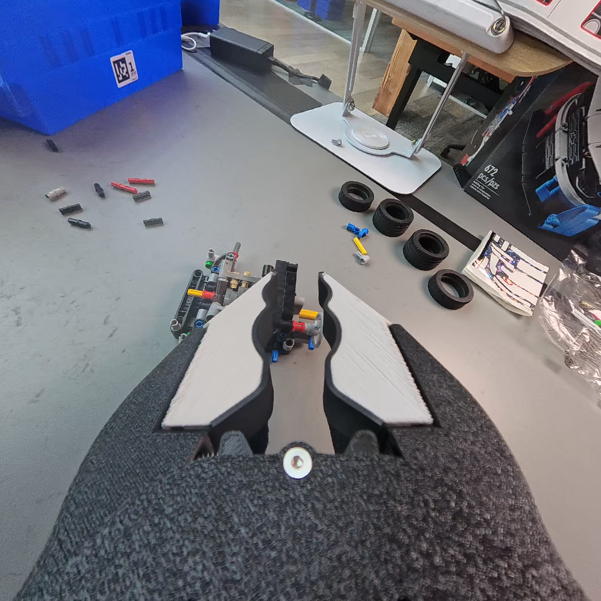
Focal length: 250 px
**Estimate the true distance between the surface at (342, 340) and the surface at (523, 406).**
Around 23.2 cm.

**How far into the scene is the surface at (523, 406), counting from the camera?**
21.7 cm or so.

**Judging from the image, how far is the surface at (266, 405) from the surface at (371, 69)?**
Close to 389.1 cm.

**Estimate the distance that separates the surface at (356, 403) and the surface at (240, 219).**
It's about 24.1 cm.

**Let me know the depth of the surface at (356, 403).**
Close to 6.8 cm.

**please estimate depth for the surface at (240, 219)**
That's 26.6 cm.

